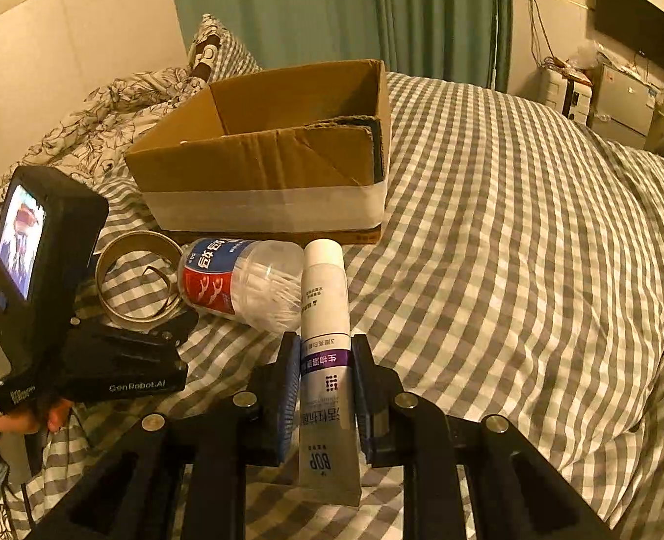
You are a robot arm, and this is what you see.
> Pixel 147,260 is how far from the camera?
24.1 centimeters
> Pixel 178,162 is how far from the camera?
19.8 centimeters
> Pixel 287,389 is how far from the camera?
8.4 centimeters
